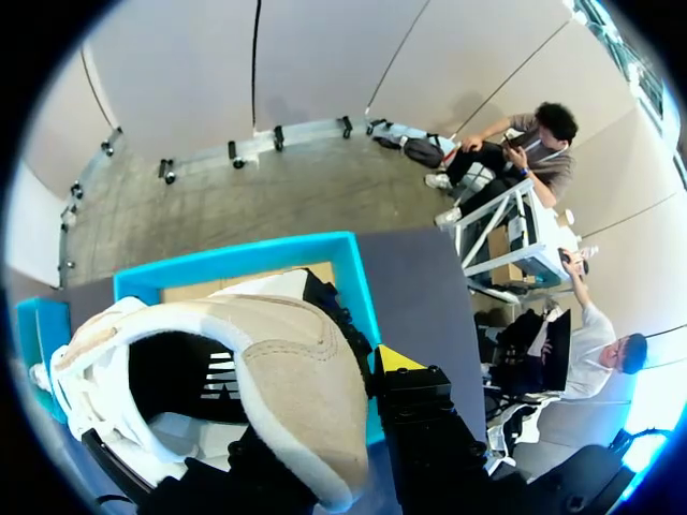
Say whether the surface at [543, 271] sits closer to the lens than the surface at [310, 172] does.
Answer:
yes
Distance between the surface at [178, 237] and the surface at [508, 418] please
Answer in centimeters. A rough figure will do. Digits only.
Answer:
209
Depth estimate for the surface at [351, 304], please. Answer in centimeters. A rough figure will do. Digits only.
Answer:
34
What's the depth to the surface at [178, 237]? Answer in centimeters. A rough figure will do. Digits only.
Answer:
100
